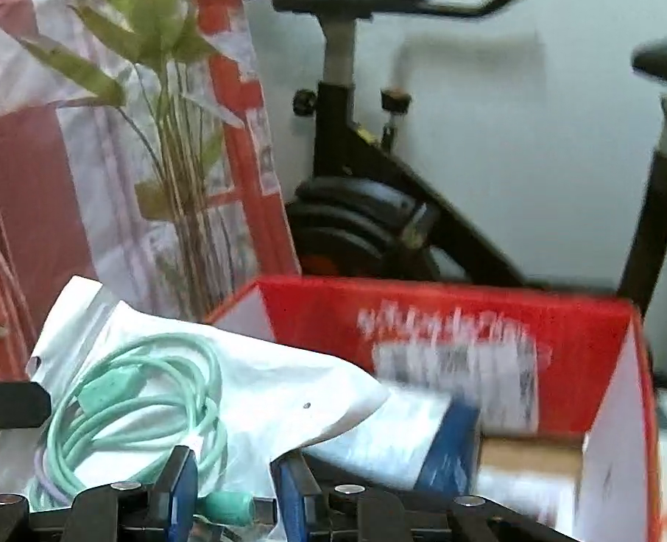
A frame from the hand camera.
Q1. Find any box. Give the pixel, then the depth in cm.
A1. (x=625, y=409), 29 cm

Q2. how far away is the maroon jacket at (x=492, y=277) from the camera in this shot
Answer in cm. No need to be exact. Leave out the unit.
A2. Not in view.

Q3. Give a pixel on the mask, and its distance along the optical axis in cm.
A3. No mask in this image.

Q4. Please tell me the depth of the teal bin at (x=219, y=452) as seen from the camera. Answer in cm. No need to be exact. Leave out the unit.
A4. Not visible.

